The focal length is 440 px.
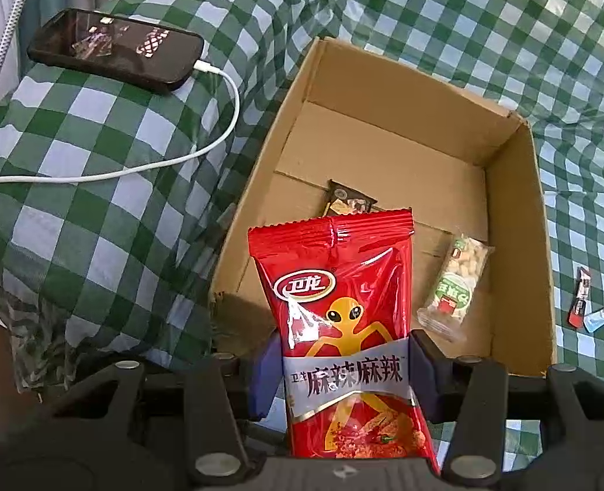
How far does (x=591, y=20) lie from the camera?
0.536m

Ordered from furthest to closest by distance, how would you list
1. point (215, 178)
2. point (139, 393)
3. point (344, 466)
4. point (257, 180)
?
1. point (215, 178)
2. point (257, 180)
3. point (139, 393)
4. point (344, 466)

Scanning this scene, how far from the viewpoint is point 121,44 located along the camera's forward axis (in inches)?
13.00

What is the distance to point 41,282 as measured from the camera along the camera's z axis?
0.246 m

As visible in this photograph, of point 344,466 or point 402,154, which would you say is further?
point 402,154

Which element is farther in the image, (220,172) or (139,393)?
(220,172)

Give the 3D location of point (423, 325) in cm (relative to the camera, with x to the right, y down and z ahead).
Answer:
(11.6, 7.8, 40.3)

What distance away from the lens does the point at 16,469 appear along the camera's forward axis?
0.170 feet

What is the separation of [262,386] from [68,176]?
0.240 metres

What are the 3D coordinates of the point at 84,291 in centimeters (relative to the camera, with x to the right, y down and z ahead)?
(-14.8, 3.1, 26.8)

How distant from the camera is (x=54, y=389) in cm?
36.6

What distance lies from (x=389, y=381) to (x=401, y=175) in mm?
398

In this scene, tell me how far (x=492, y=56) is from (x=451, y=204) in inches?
12.77

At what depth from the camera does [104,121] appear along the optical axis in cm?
30.3

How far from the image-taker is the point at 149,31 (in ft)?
1.137

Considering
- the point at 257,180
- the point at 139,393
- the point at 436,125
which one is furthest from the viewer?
the point at 436,125

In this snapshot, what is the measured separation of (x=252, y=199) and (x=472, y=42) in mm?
512

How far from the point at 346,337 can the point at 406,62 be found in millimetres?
628

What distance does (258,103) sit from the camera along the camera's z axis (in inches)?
21.71

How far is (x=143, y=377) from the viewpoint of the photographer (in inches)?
3.69

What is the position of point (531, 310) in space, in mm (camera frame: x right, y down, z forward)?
(209, 62, 357)

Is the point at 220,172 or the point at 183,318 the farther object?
the point at 220,172

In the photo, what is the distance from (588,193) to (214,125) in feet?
1.959
